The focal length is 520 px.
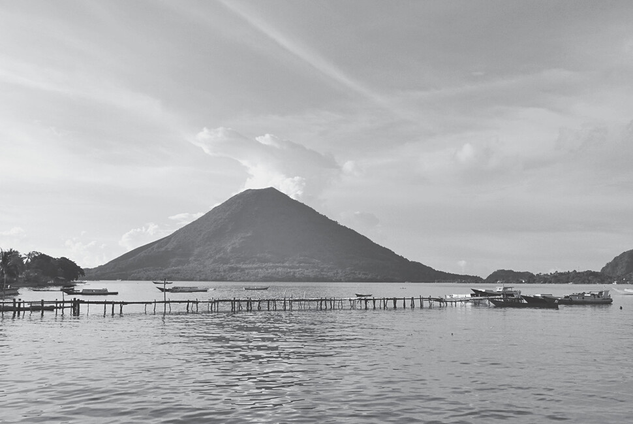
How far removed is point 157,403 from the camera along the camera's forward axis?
2423 cm

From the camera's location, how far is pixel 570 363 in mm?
36094

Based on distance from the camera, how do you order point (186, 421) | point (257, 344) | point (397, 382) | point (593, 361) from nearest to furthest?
point (186, 421)
point (397, 382)
point (593, 361)
point (257, 344)

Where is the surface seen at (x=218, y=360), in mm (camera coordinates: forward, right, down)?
(36000, -6718, 10201)

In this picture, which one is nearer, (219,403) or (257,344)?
(219,403)

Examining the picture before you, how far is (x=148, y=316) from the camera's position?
76750 mm

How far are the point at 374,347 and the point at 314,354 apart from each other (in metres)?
6.05

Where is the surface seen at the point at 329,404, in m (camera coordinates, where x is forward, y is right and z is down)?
(24.59, 0.63, 9.03)

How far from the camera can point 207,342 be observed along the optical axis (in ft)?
151

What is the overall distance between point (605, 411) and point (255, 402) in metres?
16.2

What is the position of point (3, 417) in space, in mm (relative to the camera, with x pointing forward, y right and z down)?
(21875, -13093, 8601)

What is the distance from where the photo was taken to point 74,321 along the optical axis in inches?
2662

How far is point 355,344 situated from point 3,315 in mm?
56083

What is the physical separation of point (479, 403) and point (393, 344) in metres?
20.1

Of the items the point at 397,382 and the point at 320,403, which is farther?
the point at 397,382

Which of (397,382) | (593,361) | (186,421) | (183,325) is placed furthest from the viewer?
(183,325)

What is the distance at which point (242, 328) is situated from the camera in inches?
2349

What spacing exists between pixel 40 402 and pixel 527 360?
3058cm

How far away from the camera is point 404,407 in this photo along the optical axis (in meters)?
24.1

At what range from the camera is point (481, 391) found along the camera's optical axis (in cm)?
2730

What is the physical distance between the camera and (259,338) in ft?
163

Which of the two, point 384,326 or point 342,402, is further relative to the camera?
point 384,326

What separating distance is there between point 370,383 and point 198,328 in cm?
3380
